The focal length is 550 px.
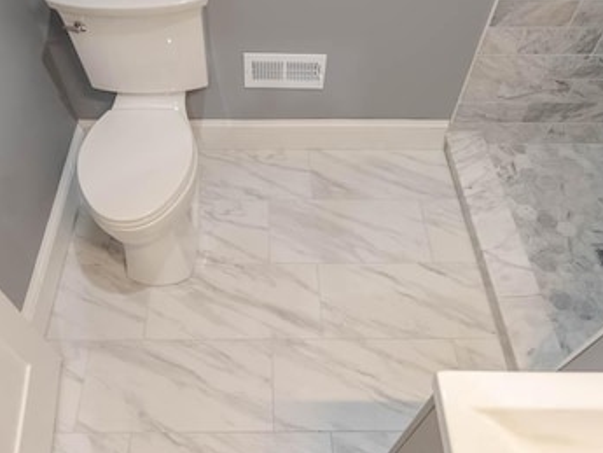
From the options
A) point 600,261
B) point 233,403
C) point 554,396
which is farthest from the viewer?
point 600,261

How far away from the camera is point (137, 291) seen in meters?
1.81

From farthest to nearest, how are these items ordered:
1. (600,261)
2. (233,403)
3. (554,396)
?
(600,261) → (233,403) → (554,396)

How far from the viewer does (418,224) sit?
2001 millimetres

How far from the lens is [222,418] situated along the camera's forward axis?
60.7 inches

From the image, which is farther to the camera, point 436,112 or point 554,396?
point 436,112

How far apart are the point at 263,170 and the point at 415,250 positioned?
0.67 meters

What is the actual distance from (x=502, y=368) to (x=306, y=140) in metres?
1.13

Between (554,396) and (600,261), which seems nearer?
(554,396)

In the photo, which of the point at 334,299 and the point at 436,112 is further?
the point at 436,112

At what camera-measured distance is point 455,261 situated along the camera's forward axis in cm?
190

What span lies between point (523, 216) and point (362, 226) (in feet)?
1.98

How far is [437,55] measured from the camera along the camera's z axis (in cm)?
191

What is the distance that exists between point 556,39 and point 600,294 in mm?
893

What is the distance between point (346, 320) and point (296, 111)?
846 mm

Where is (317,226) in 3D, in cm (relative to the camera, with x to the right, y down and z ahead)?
(6, 0, 199)

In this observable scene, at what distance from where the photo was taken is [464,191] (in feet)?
6.69

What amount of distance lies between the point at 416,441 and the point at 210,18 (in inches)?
56.6

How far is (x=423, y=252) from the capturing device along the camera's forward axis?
75.7 inches

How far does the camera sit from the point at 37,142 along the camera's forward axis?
1757mm

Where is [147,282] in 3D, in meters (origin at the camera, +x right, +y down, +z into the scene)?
(-0.50, 0.18, 1.82)

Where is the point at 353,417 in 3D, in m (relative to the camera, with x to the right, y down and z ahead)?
(0.15, 0.55, 1.55)

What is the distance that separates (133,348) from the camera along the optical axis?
1679 millimetres
